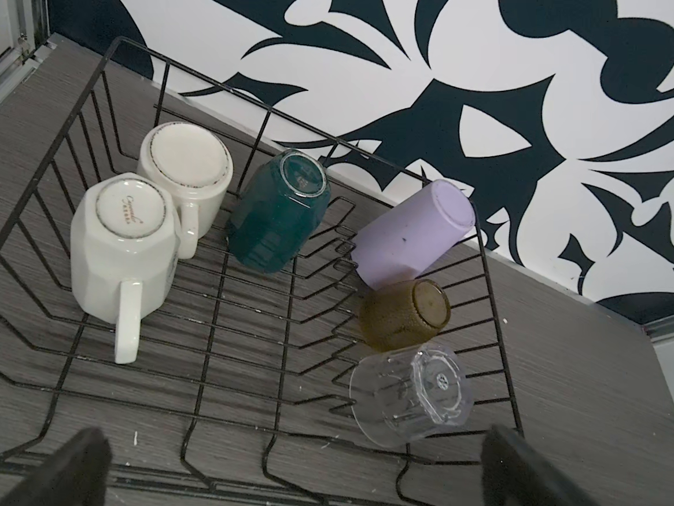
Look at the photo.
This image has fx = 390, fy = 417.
(1) For a robot that picked up the lilac tumbler at (413, 234), which way would it carry it to reach the white mug at (186, 164), left or right in the frame?
Solution: Left
(2) In this gripper camera view, is the teal mug at (274, 219) too wide to fit between fingers that open to 2.2 in? Answer yes or no.
Solution: Yes
(3) Tell me whether the teal mug at (274, 219) is left or right of the lilac tumbler at (413, 234) in the image.
Solution: Left
